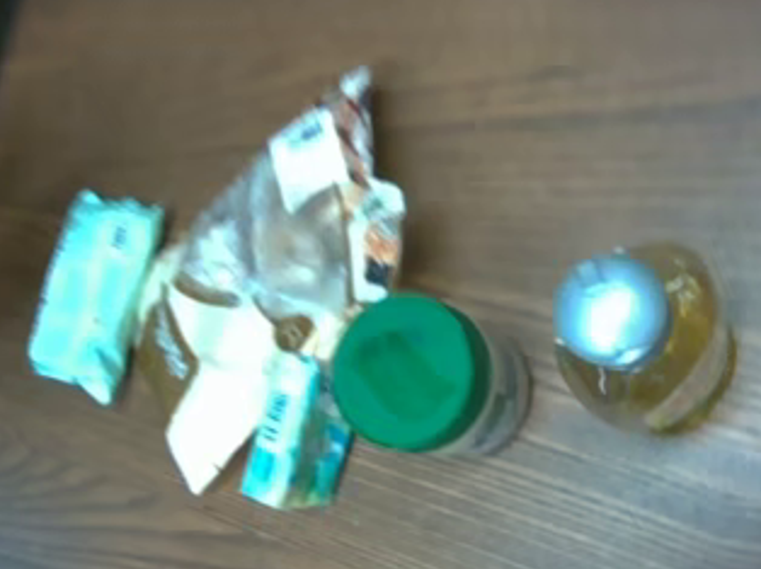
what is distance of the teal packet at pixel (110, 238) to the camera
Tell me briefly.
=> Estimated at 19.6in.
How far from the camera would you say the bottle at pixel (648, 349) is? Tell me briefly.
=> It's about 8.4in away.
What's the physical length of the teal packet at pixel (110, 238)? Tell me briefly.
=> About 4.8in.
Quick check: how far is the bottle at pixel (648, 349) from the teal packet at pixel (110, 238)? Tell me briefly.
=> They're about 15.1in apart.
